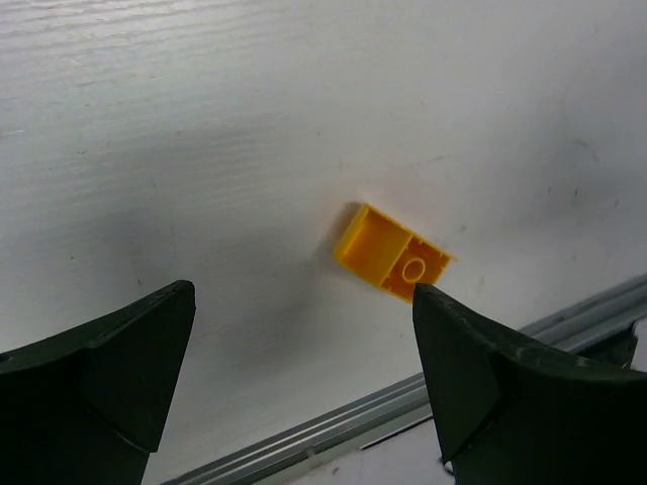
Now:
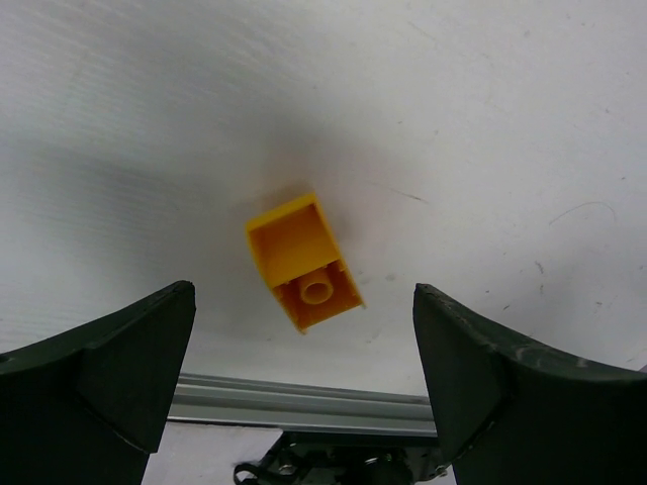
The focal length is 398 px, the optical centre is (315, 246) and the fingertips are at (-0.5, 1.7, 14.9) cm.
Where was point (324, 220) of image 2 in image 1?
[384, 216]
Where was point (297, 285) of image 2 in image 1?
[397, 273]
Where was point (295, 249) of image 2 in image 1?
[379, 248]
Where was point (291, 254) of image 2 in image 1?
[379, 254]
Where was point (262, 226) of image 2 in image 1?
[349, 250]
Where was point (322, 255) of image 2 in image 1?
[400, 240]
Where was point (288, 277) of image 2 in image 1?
[387, 271]
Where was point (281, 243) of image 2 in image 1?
[367, 250]
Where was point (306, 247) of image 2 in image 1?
[385, 241]
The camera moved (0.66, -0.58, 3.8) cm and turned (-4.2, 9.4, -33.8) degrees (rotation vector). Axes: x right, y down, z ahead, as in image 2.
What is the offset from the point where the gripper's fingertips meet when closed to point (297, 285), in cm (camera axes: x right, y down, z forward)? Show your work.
In image 1: (397, 273)
Lens distortion: small
Corrected for the turn = (397, 273) rotated by (4.2, -9.4, 33.8) degrees = (314, 267)
Disparity in y = 267 - 285 = -18 px
Pixels from centre = 267 - 246 = 21 px
Depth = (focal length × move down - pixels from centre × move ahead) / disparity = (398 × (-0.58) - 21 × 3.8) / (-18) = (-230.84 - 79.8) / (-18) = -310.64 / (-18) = 17.3 cm
Right of the camera = (x - centre x) × depth / focal length = (297 - 315) × 17.3 / 398 = -0.8 cm
Down from the camera = (y - centre y) × depth / focal length = (285 - 246) × 17.3 / 398 = 1.7 cm
From the fingertips = (right, down, depth) - fingertips = (-0.8, 1.7, 17.3) - (-0.5, 1.7, 14.9) = (-0.3, 0.0, 2.4) cm
Between the fingers? no
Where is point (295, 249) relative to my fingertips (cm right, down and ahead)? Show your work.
In image 1: (379, 248)
Lens distortion: small
Corrected for the turn = (379, 248) rotated by (4.2, -9.4, 33.8) degrees = (313, 237)
Disparity in x = 313 - 295 = 18 px
Pixels from centre = 313 - 315 = -2 px
Depth = (focal length × move right - pixels from centre × move ahead) / disparity = (398 × 0.66 - (-2) × 3.8) / 18 = (262.68 - (-7.6)) / 18 = 270.28 / 18 = 15.0 cm
Right of the camera = (x - centre x) × depth / focal length = (295 - 315) × 15.0 / 398 = -0.8 cm
Down from the camera = (y - centre y) × depth / focal length = (249 - 246) × 15.0 / 398 = 0.1 cm
From the fingertips = (right, down, depth) - fingertips = (-0.8, 0.1, 15.0) - (-0.5, 1.7, 14.9) = (-0.3, -1.6, 0.1) cm
Between the fingers? maybe
